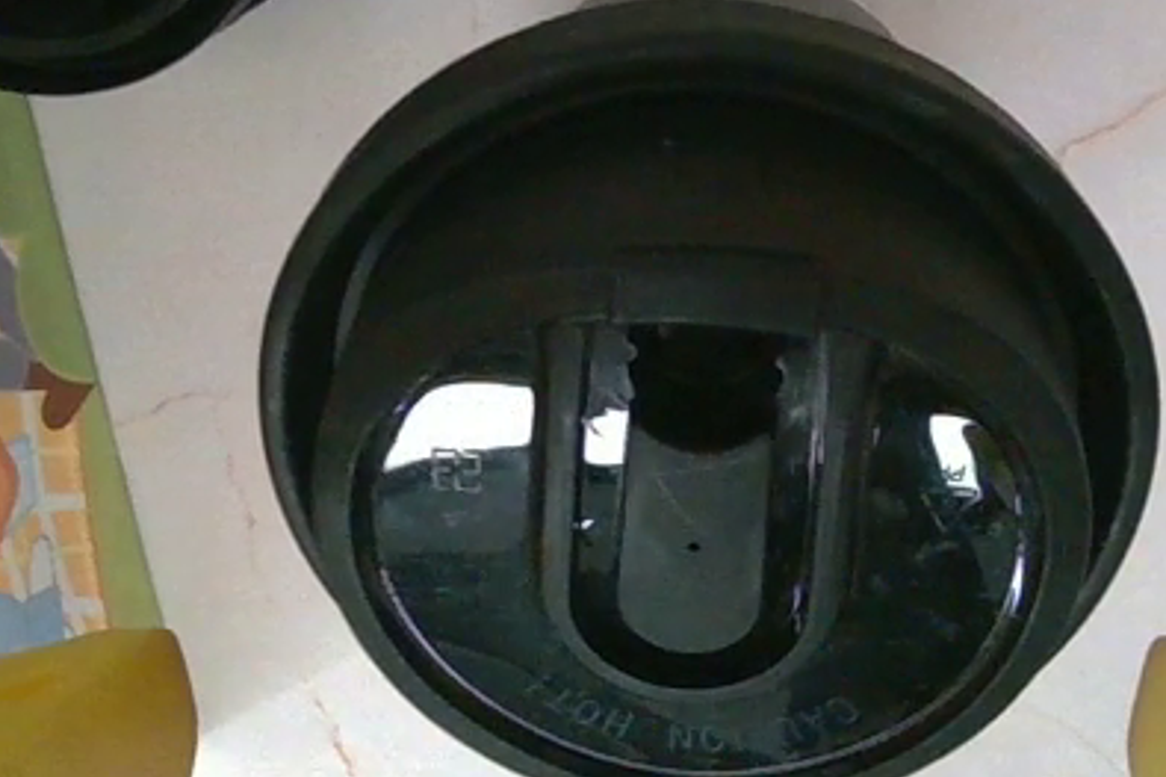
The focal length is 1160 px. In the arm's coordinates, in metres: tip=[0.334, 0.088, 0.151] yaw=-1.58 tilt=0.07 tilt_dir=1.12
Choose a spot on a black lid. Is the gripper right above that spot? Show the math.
Black lid: at (706, 376)
Going straight down, the gripper lands at: (670, 599)
Error right in the picture ≈ 0.003 m
Error up in the picture ≈ 0.023 m
Picture right, in the arm's axes = (cos(yaw), sin(yaw)) = (cos(-1.58), sin(-1.58)) = (-0.009, -1.000)
Picture up, in the arm's axes = (-sin(yaw), cos(yaw)) = (1.000, -0.009)
Move = error right * picture right + error up * picture up = 0.003 * (-0.009, -1.000) + 0.023 * (1.000, -0.009) = (0.023, -0.003) m
Goal = tip + move = (0.334, 0.088) + (0.023, -0.003) = (0.357, 0.085) m
Length of the move = sqrt(0.023^2 + (-0.003)^2) = 0.023 m
Lined up (within 0.02 m)? 0.023 >= 0.02, so no
